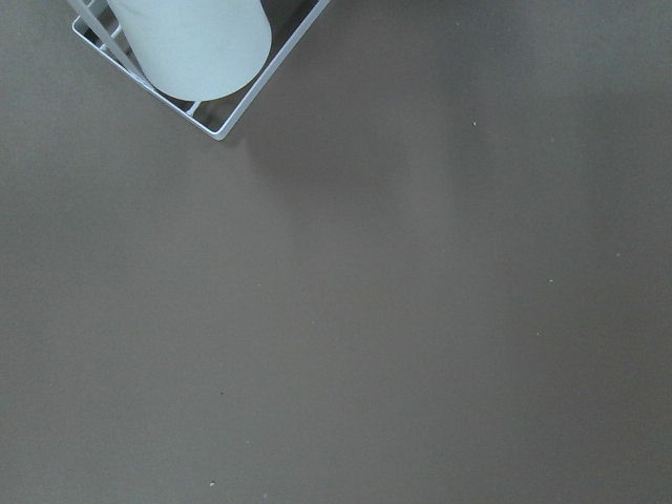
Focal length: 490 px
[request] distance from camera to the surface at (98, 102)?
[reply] 13.9 inches
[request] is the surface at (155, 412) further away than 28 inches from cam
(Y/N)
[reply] N
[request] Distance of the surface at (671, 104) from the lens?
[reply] 14.5 inches
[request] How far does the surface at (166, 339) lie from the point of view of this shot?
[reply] 13.5 inches
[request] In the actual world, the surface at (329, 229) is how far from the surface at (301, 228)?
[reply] 0.8 inches
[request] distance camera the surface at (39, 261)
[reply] 13.5 inches
